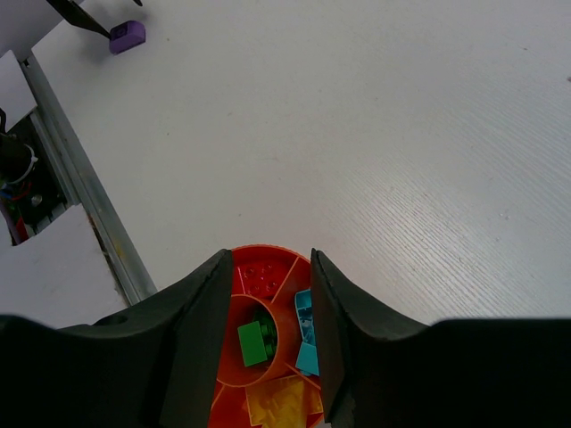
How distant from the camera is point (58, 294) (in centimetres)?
45.2

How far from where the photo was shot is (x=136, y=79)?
539mm

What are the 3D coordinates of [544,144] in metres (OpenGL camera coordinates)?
(0.249, 0.071, -0.332)

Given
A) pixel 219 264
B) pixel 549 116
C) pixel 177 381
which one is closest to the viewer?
pixel 177 381

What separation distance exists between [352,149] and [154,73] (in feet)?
1.12

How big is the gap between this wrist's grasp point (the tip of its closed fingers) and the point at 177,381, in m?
0.08

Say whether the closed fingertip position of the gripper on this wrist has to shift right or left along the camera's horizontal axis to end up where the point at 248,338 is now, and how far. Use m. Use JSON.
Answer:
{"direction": "left", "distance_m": 0.023}

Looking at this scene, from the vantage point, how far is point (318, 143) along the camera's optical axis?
0.41 metres

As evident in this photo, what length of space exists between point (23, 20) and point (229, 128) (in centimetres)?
53.8

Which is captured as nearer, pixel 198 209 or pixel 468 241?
pixel 468 241

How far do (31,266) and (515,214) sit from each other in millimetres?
594

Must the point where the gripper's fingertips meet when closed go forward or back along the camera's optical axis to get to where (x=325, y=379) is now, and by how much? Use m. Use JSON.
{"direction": "back", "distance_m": 0.053}

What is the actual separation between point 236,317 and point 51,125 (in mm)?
515

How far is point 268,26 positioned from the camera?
48.7 cm

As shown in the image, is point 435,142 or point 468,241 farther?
point 435,142

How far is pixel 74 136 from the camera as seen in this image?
21.54 inches

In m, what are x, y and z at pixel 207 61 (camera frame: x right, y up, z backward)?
(-0.114, 0.229, -0.503)

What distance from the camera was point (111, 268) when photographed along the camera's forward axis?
1.448 feet

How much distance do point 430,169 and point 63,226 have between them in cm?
48.2

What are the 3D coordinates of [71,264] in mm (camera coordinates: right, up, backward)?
(-284, -60, -460)

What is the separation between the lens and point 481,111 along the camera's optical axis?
0.36 meters

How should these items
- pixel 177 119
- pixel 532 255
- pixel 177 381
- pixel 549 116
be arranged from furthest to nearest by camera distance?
1. pixel 177 119
2. pixel 549 116
3. pixel 532 255
4. pixel 177 381

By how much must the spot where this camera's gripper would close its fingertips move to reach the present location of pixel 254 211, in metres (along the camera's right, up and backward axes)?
(-0.030, 0.025, -0.257)

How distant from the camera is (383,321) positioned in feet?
0.25

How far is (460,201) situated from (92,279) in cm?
44.0

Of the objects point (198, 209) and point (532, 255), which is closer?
point (532, 255)

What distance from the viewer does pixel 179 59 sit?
0.52 metres
